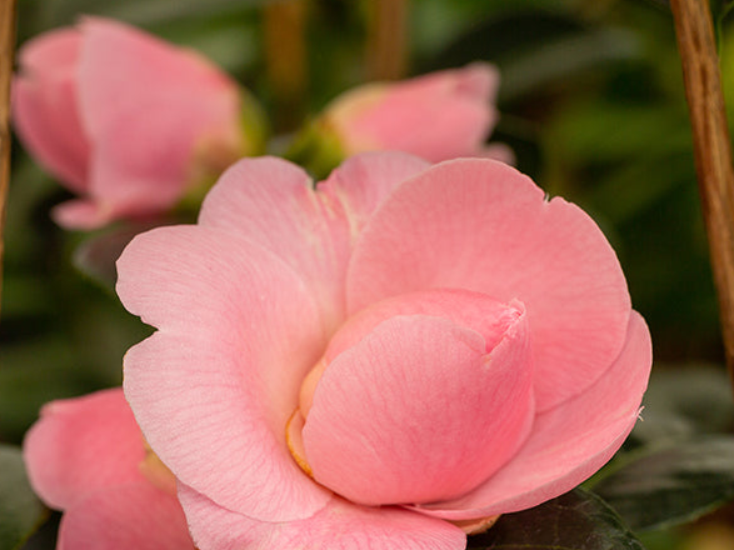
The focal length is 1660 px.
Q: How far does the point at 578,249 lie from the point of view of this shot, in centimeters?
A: 24.4 cm
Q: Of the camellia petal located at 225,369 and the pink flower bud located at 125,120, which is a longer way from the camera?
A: The pink flower bud
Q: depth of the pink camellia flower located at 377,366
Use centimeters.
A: 23.2 cm
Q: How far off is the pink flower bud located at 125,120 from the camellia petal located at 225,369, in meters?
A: 0.125 m
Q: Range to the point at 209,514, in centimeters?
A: 23.1 cm
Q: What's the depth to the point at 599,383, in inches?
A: 9.8 in
